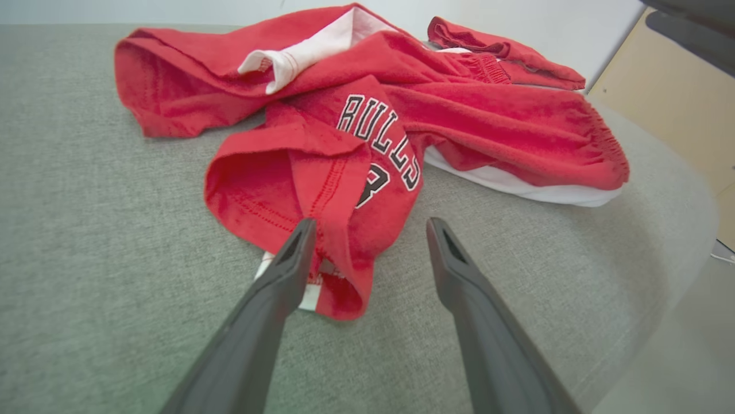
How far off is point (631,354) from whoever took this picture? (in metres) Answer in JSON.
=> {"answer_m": 0.131}
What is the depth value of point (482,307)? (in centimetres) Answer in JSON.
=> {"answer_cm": 6.8}
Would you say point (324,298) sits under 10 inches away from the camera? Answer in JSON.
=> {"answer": true}
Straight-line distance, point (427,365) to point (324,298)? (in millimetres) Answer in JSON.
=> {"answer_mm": 48}
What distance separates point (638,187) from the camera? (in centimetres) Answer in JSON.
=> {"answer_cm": 24.1}
